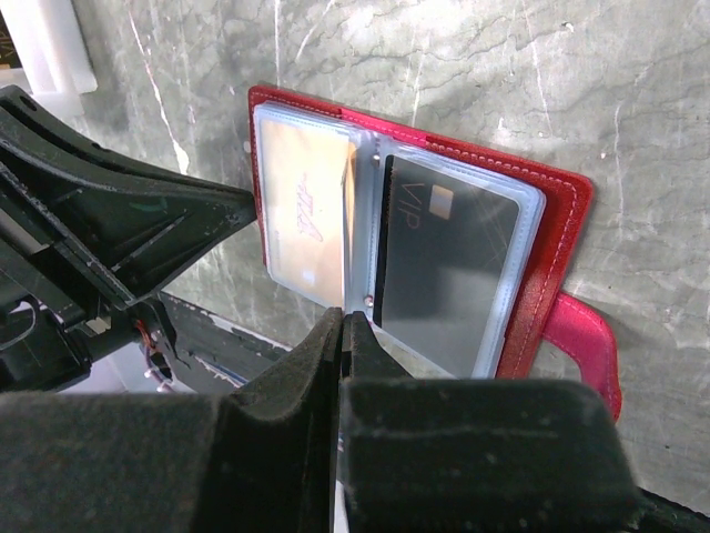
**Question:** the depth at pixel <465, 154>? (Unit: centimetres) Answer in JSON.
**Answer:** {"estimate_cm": 15.0}

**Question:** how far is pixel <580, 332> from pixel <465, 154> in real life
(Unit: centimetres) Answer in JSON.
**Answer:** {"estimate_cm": 7.3}

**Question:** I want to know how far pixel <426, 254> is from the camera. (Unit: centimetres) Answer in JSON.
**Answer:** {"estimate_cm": 17.3}

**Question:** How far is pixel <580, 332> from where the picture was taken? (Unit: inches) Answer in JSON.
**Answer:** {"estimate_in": 5.8}

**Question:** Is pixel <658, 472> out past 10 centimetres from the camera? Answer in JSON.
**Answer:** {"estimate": true}

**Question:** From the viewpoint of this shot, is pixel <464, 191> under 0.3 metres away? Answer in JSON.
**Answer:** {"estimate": true}

